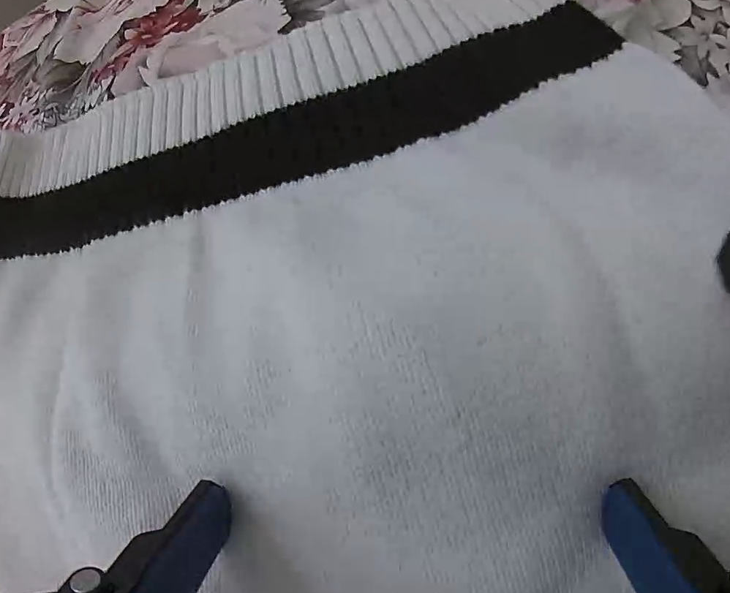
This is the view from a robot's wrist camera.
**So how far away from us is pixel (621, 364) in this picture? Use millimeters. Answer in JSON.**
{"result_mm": 98}

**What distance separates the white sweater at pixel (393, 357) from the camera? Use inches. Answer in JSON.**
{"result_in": 4.4}

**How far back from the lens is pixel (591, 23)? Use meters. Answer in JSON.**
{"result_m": 0.126}

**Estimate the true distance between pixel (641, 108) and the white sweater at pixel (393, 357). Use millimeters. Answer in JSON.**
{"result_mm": 113}

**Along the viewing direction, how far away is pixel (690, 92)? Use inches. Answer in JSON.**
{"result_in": 4.7}

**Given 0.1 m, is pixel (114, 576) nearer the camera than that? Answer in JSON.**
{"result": true}

